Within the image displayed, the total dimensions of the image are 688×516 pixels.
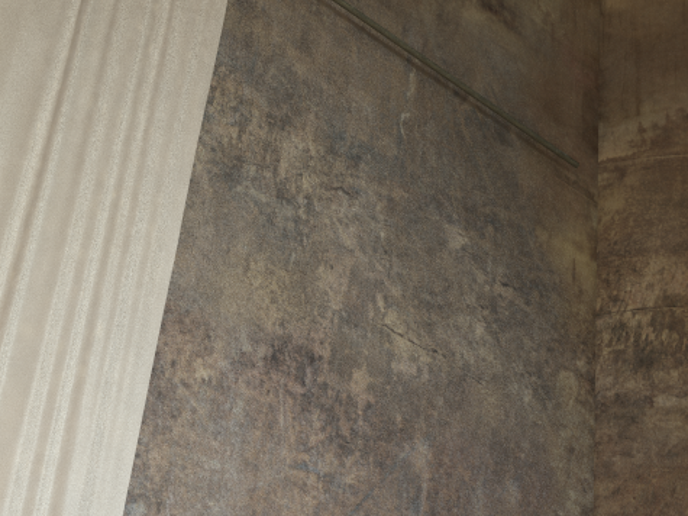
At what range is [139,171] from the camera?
8028mm

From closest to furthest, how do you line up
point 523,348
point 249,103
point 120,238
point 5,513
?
point 5,513 < point 120,238 < point 249,103 < point 523,348

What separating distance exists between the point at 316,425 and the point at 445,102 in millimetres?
3450

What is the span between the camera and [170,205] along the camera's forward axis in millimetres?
8110

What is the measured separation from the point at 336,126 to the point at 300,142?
0.44 metres

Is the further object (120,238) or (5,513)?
(120,238)

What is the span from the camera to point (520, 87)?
1140 centimetres

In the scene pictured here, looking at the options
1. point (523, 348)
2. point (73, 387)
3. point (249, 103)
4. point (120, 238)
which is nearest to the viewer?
point (73, 387)

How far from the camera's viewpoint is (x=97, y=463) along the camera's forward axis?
6.98 meters

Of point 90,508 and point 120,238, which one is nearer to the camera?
point 90,508

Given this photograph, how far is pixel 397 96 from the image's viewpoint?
10.3m

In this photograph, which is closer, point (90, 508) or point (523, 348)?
point (90, 508)

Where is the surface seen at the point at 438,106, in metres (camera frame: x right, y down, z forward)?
(0.76, -1.19, 10.53)

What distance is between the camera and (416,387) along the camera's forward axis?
9017mm

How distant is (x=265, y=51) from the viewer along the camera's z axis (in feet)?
31.1

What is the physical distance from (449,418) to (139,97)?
3057 mm

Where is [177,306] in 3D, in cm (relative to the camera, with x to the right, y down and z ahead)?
(-103, 31, 798)

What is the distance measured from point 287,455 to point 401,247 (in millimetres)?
2169

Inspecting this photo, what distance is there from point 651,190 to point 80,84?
540cm

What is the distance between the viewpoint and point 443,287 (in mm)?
9656

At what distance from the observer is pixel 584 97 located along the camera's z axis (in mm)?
12001

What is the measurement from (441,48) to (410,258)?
219 centimetres

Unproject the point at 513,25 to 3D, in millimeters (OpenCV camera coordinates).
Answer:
(1512, -2033, 11721)
